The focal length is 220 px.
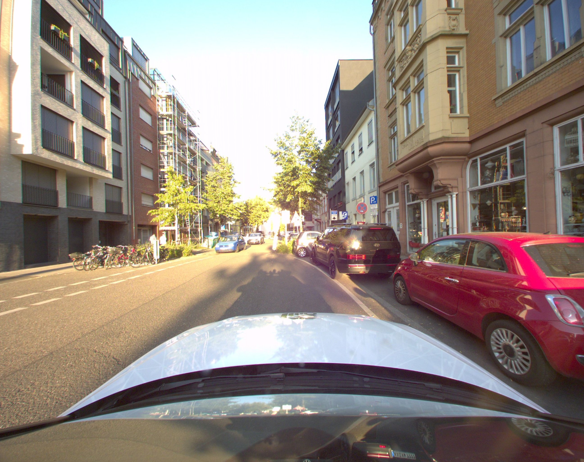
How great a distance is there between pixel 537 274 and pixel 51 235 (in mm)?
20293

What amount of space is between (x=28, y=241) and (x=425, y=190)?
68.0 ft

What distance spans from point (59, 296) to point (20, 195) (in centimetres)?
1000

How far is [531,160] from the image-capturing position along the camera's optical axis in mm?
5723

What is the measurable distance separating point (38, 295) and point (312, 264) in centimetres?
891

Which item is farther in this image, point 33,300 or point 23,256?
point 23,256

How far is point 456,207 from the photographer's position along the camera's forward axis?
26.4 ft

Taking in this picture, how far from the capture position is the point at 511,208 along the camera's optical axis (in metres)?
7.00

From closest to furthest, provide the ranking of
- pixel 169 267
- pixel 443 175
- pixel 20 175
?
pixel 443 175 → pixel 169 267 → pixel 20 175

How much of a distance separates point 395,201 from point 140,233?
24.8 meters

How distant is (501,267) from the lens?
2.47 meters

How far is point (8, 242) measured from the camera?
1068cm

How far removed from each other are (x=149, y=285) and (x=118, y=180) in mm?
16214

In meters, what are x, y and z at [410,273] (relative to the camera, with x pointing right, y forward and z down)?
(2.17, 4.14, 0.81)

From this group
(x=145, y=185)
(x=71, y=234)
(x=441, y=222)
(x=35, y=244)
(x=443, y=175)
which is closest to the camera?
(x=443, y=175)

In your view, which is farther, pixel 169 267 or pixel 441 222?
pixel 169 267

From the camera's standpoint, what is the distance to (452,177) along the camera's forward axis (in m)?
7.96

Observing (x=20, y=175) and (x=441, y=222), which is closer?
(x=441, y=222)

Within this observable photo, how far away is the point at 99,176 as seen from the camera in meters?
15.2

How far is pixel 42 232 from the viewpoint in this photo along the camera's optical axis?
12.8 m

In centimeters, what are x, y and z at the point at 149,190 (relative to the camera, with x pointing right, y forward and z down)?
(-1479, 2205, -394)

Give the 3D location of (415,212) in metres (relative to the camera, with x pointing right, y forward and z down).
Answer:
(6.69, 12.23, -0.94)

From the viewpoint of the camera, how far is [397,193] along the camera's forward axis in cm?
1319
